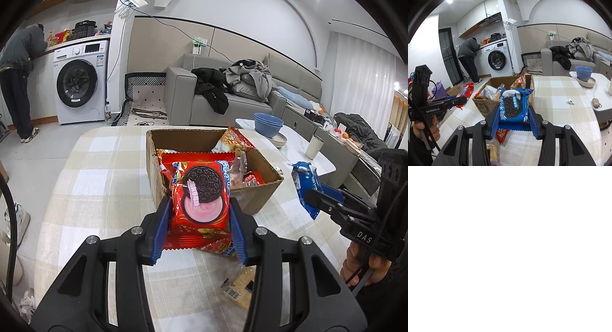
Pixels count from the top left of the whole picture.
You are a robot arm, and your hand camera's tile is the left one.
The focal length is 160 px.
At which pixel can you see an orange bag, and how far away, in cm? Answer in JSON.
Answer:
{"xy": [230, 139], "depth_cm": 39.2}

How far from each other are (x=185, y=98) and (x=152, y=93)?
1.395 metres

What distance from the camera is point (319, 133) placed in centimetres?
131.6

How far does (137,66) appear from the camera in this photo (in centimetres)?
226.9

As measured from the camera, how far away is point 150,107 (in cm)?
240.4

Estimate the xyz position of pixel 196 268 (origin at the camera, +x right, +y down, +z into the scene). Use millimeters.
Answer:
(-6, 204, 246)

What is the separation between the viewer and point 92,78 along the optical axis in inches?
55.39

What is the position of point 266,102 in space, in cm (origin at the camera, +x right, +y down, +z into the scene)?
(110.3, -93.5, 227.1)

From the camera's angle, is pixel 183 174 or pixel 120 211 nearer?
pixel 183 174

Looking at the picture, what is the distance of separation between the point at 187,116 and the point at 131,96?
1570 millimetres

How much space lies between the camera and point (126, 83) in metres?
2.318

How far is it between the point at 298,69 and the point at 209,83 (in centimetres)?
286.8

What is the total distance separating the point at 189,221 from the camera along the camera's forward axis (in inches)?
3.96

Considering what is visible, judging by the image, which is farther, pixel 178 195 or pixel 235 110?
pixel 235 110

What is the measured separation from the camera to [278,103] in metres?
2.112

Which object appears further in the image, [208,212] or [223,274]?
[223,274]

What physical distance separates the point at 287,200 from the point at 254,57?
322.6 centimetres

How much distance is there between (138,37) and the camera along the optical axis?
6.403ft
